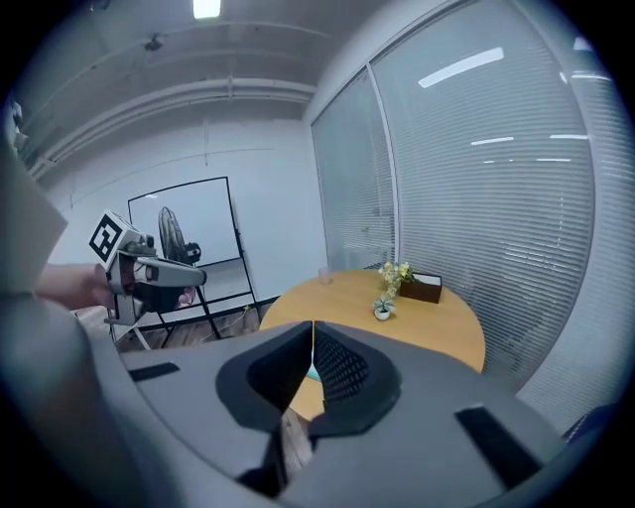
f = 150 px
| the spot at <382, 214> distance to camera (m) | 1.12 |
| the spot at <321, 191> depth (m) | 1.88 |
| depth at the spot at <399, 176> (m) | 0.89 |
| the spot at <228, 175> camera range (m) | 1.63 |
